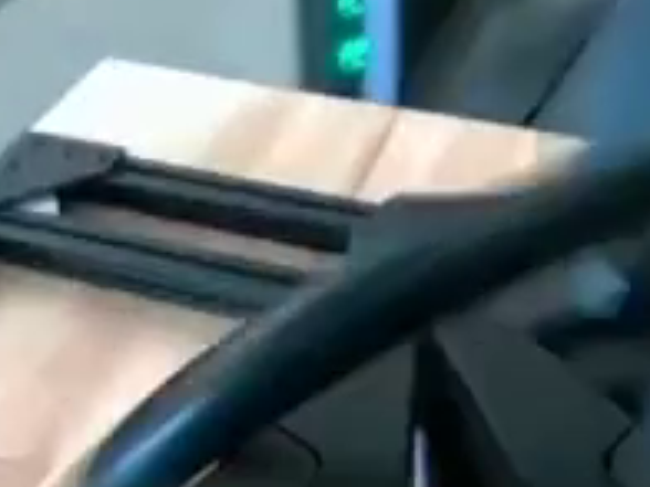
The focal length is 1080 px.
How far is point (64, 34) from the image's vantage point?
7.466 feet

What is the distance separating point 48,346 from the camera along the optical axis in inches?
18.70

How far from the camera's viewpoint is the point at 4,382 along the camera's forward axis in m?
0.46

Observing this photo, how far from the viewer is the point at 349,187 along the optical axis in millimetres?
547

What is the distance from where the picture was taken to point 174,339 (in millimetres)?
475

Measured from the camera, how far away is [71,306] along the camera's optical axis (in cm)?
49.4

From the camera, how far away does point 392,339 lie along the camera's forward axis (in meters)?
0.09

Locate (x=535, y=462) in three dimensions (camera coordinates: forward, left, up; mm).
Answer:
(71, -14, -14)

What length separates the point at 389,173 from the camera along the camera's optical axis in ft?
1.81

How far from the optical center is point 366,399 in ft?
0.26

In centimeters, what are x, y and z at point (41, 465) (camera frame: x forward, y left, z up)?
(42.6, 11.0, -8.6)
